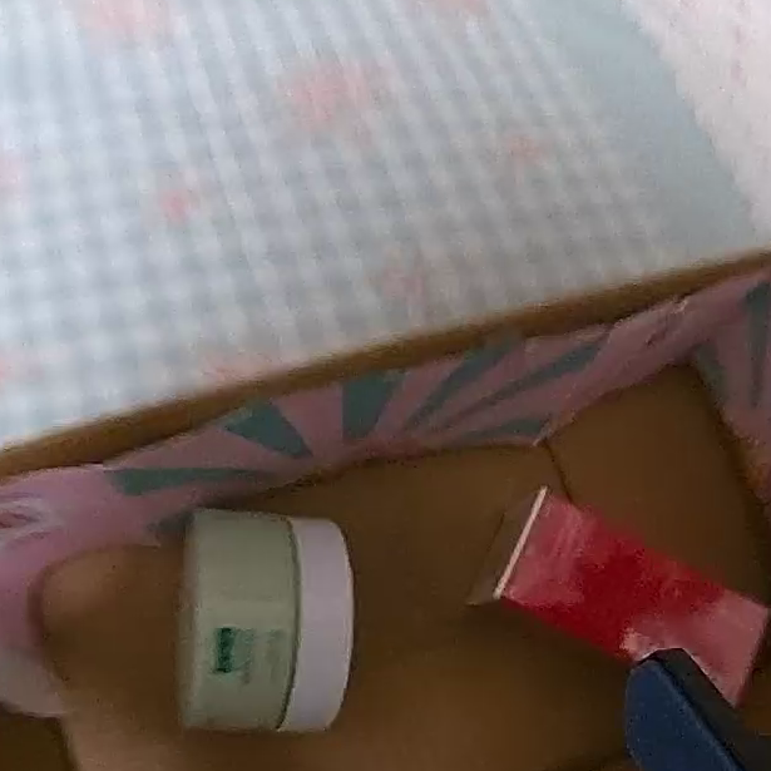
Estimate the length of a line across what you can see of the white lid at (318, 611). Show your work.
Actual span: about 6.6 cm
Edge pixels: (313, 730), (323, 520)
Apparent span = sqrt((323 - 313)^2 + (730 - 520)^2) = 210 px
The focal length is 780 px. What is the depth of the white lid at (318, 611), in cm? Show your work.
Depth = focal length * actual span / apparent span = 780 * 6.6 / 210 = 24.5 cm
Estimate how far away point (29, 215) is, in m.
0.309
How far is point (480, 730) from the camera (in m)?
0.273
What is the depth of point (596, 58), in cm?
36.9
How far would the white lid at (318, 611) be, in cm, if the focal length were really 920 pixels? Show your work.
Depth = focal length * actual span / apparent span = 920 * 6.6 / 210 = 28.9 cm
